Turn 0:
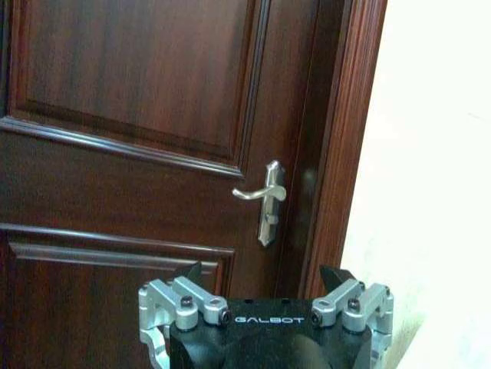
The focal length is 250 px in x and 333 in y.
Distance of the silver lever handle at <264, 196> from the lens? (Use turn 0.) 49.9 cm
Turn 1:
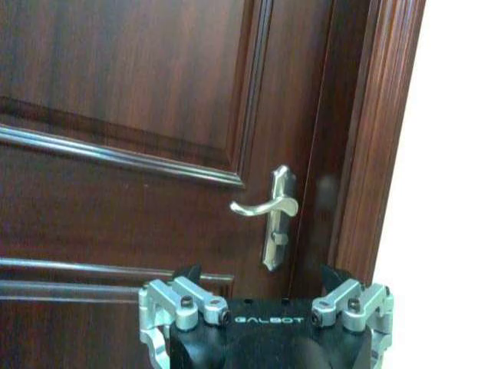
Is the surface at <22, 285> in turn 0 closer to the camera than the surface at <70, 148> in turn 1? No
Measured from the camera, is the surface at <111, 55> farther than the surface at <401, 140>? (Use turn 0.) No
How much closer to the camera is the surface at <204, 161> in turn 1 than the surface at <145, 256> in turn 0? 8.8 cm
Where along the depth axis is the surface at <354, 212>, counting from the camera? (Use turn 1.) 36.0 cm
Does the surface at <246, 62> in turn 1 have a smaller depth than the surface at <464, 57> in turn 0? Yes
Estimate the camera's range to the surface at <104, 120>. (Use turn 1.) 35.0 cm
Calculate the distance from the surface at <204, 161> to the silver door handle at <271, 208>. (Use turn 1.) 11.9 cm
